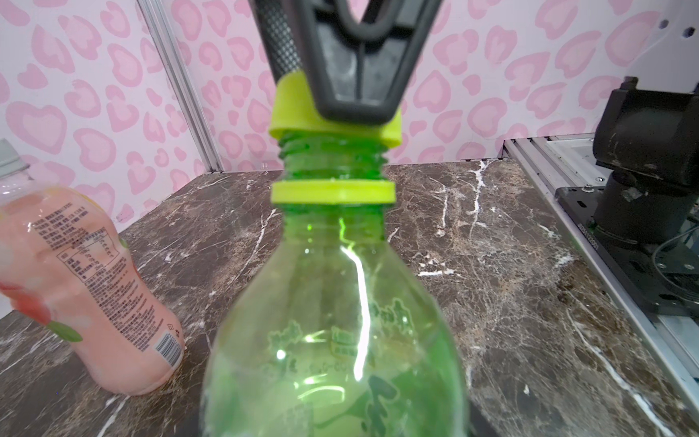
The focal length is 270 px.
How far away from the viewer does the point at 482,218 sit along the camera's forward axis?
1.254 feet

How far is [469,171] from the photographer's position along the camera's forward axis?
0.498 metres

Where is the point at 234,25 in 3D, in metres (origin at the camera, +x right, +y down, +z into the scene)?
(-0.252, -0.393, 0.584)

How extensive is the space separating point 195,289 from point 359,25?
0.371 meters

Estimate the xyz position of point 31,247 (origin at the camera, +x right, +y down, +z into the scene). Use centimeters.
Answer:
(-18.9, 1.6, 15.1)

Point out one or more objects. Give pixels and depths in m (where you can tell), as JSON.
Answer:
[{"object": "pink bottle", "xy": [72, 275], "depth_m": 0.168}, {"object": "yellow-green cap", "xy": [294, 108]}]

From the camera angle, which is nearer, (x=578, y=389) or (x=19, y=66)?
(x=578, y=389)

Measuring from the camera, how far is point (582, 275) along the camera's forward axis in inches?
11.27

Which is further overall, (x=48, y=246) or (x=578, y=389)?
(x=578, y=389)

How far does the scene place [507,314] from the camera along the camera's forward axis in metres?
0.260

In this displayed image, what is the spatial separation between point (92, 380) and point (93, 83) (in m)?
0.498

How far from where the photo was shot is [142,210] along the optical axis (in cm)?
55.8

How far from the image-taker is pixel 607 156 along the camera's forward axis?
0.269 meters

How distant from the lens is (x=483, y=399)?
0.672ft

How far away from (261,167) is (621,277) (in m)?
0.718

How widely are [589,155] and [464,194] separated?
0.757 ft

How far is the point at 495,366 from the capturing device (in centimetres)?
22.3

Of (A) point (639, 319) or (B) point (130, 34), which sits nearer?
(A) point (639, 319)
